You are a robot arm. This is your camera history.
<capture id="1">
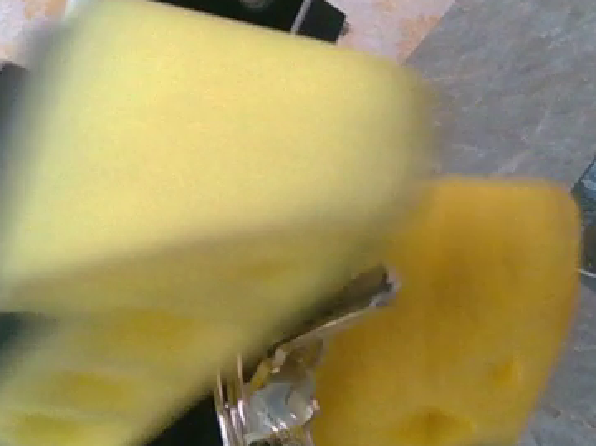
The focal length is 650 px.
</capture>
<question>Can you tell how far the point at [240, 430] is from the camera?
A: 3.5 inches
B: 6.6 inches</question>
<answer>A: 3.5 inches</answer>
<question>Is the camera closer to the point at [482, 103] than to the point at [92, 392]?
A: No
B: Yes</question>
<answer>A: No</answer>
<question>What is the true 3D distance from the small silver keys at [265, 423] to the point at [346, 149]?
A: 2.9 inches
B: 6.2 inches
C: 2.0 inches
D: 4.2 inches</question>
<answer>C: 2.0 inches</answer>
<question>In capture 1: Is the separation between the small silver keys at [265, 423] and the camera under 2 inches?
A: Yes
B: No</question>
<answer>B: No</answer>
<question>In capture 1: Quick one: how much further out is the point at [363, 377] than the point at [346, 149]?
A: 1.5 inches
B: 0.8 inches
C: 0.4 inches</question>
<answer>A: 1.5 inches</answer>
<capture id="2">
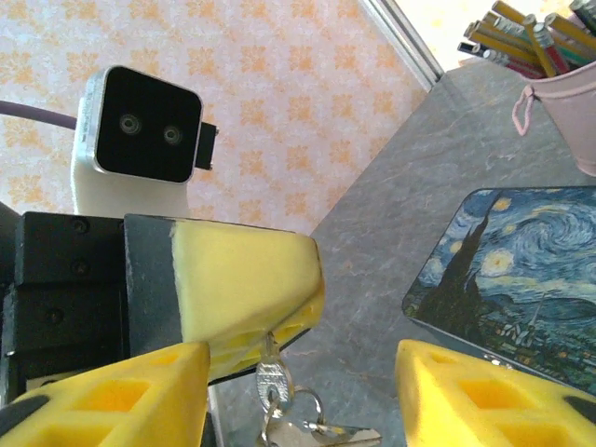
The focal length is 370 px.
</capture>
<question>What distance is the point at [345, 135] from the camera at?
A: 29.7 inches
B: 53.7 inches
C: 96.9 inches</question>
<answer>A: 29.7 inches</answer>
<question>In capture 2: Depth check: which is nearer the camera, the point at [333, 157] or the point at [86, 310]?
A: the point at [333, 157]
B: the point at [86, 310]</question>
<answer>B: the point at [86, 310]</answer>
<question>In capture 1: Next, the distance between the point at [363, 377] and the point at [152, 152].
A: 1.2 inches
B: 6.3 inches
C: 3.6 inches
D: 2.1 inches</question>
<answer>D: 2.1 inches</answer>
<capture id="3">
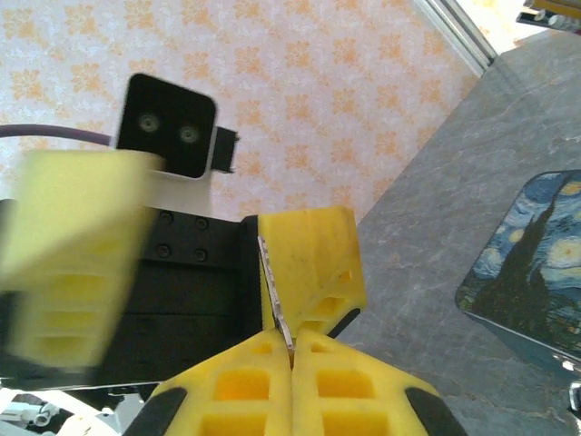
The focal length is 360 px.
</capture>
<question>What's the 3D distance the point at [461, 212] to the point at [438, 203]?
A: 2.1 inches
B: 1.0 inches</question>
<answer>A: 2.1 inches</answer>
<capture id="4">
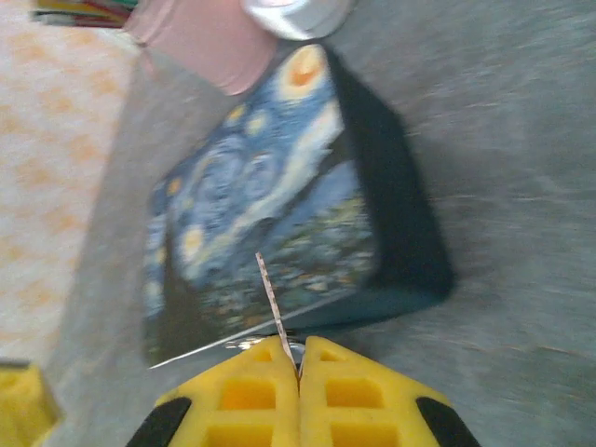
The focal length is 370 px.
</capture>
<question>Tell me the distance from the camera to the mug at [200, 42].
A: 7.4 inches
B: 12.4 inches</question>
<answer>B: 12.4 inches</answer>
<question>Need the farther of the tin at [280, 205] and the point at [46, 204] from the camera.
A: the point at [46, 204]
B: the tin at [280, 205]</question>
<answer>A: the point at [46, 204]</answer>
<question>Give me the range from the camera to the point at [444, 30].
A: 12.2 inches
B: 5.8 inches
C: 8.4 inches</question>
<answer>C: 8.4 inches</answer>
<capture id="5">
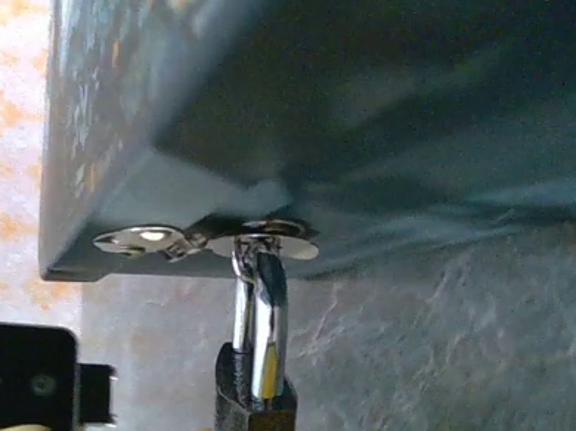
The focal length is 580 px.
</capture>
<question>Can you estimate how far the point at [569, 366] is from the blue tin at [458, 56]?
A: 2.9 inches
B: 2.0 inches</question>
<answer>A: 2.9 inches</answer>
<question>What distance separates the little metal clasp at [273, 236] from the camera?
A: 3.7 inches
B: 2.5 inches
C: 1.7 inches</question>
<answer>A: 3.7 inches</answer>
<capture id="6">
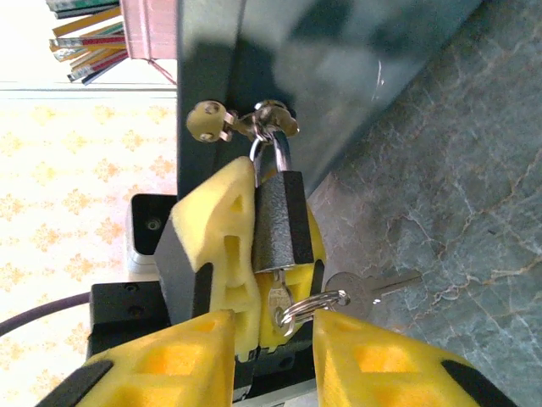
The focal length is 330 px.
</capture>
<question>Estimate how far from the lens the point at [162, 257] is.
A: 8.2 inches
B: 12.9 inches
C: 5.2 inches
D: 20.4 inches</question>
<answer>C: 5.2 inches</answer>
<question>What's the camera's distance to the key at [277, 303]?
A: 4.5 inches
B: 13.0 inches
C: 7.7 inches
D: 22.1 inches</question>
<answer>A: 4.5 inches</answer>
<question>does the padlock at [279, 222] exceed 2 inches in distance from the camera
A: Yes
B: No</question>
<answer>A: Yes</answer>
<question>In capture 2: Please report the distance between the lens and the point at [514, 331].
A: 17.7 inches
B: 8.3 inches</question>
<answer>B: 8.3 inches</answer>
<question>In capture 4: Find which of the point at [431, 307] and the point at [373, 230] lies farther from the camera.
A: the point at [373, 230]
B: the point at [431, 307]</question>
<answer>B: the point at [431, 307]</answer>
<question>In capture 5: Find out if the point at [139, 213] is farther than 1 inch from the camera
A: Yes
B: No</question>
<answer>A: Yes</answer>
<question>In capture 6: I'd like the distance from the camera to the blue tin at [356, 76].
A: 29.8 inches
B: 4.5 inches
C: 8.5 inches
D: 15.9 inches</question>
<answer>B: 4.5 inches</answer>
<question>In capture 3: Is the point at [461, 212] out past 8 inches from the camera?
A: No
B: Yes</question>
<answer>B: Yes</answer>
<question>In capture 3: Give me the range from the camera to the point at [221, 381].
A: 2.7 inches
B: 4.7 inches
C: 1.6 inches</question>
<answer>A: 2.7 inches</answer>
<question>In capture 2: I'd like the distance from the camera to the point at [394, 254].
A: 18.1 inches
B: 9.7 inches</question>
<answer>A: 18.1 inches</answer>
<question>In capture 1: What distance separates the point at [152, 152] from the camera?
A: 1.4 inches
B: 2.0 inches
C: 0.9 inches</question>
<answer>B: 2.0 inches</answer>
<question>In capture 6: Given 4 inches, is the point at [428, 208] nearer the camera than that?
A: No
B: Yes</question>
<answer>A: No</answer>
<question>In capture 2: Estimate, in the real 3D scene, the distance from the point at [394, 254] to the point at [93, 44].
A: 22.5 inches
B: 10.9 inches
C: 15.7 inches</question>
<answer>A: 22.5 inches</answer>
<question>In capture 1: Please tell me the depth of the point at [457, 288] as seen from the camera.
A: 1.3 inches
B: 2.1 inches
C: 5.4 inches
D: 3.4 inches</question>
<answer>D: 3.4 inches</answer>
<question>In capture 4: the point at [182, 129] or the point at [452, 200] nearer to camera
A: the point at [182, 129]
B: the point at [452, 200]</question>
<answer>B: the point at [452, 200]</answer>
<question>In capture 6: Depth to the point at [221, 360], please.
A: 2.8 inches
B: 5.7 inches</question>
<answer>A: 2.8 inches</answer>
